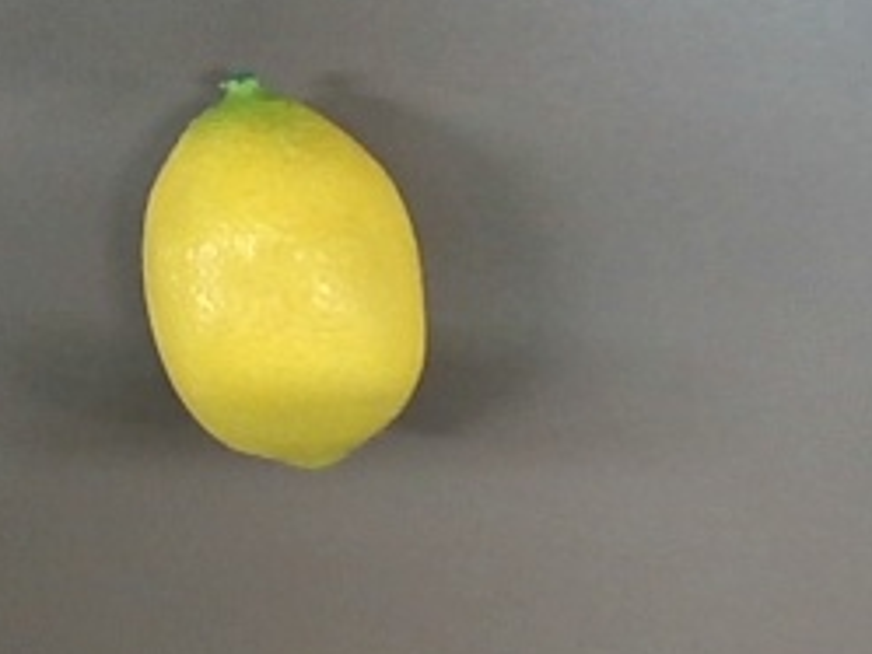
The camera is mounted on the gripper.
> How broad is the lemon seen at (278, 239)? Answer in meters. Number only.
0.062
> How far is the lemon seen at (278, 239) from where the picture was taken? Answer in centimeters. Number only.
29.1
